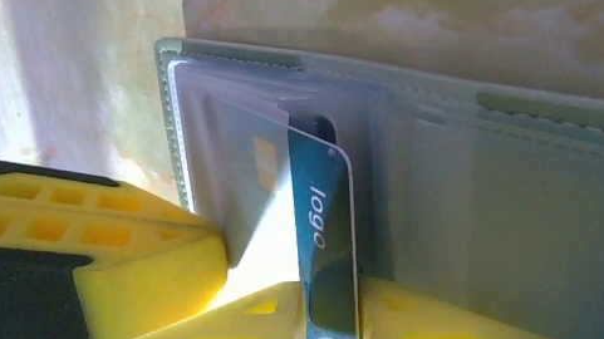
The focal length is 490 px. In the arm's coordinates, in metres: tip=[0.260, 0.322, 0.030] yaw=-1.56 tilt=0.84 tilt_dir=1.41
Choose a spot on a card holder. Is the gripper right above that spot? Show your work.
Card holder: at (553, 214)
Going straight down, the gripper lands at: (330, 302)
Offset right in the image ≈ 0.033 m
Offset up in the image ≈ 0.026 m
Image right, in the arm's axes = (cos(yaw), sin(yaw)) = (cos(-1.56), sin(-1.56)) = (0.011, -1.000)
Image up, in the arm's axes = (-sin(yaw), cos(yaw)) = (1.000, 0.011)
Move = offset right * image right + offset up * image up = 0.033 * (0.011, -1.000) + 0.026 * (1.000, 0.011) = (0.026, -0.033) m
Goal = tip + move = (0.260, 0.322) + (0.026, -0.033) = (0.286, 0.289) m
Length of the move = sqrt(0.026^2 + (-0.033)^2) = 0.042 m
Lined up (within 0.02 m)? 0.042 >= 0.02, so no
